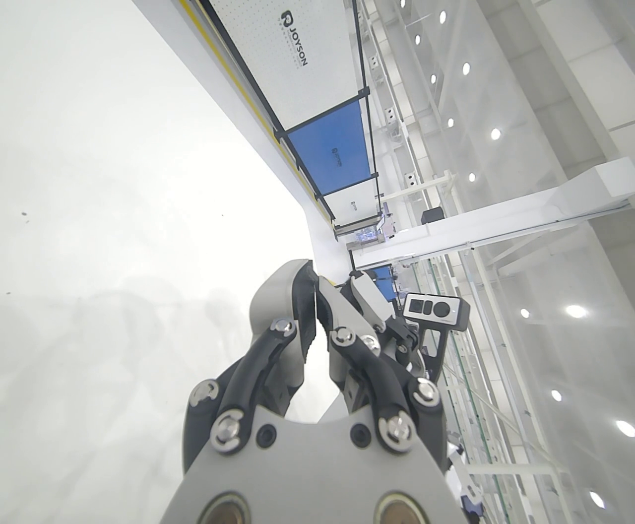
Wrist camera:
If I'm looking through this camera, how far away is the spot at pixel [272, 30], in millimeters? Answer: It's roughly 1233 mm from the lens.
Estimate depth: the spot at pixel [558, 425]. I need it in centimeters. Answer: Close to 309.8 cm.
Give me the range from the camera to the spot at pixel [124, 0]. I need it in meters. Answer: Its depth is about 0.233 m.
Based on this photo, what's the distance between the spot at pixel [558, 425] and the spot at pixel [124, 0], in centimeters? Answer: Best guess: 533.7 cm.
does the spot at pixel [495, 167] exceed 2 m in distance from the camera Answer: yes
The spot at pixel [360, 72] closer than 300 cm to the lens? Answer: yes
